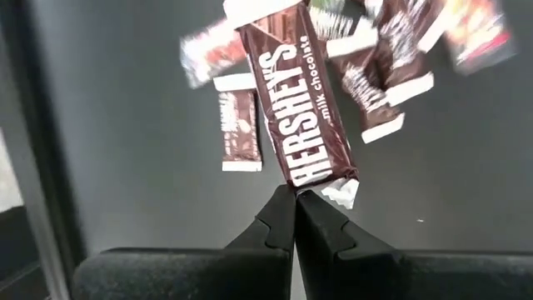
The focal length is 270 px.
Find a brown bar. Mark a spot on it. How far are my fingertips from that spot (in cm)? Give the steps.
Where the fingertips would meet: at (294, 199), depth ≈ 11.0 cm
Brown bar: at (236, 86), depth ≈ 20.9 cm
Ahead = object depth − fingertip depth = 20.9 − 11.0 = 9.9 cm
Right of the fingertips ≈ -3.6 cm
Down from the fingertips ≈ -7.0 cm
Total distance = √(ahead² + right² + down²) = √(9.9² + (-3.6)² + (-7.0)²) = 12.6 cm
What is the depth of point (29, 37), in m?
0.25
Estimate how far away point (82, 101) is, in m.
0.25
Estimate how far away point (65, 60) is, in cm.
24.6
